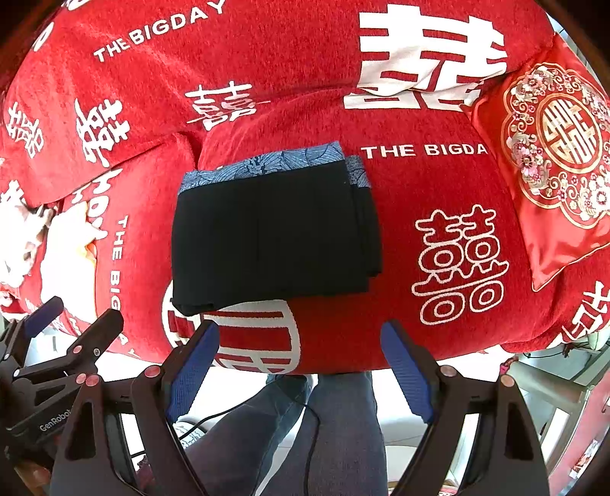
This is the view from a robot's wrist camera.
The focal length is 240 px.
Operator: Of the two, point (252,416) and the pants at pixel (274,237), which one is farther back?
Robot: The farther one is point (252,416).
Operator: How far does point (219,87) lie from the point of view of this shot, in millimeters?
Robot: It's roughly 356 millimeters from the lens.
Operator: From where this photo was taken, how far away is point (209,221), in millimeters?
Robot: 299 millimeters.
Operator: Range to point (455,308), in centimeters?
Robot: Roughly 29.7 centimeters from the viewpoint.
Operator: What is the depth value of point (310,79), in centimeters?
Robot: Its depth is about 35.3 centimeters.
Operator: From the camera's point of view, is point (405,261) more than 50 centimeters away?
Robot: nope
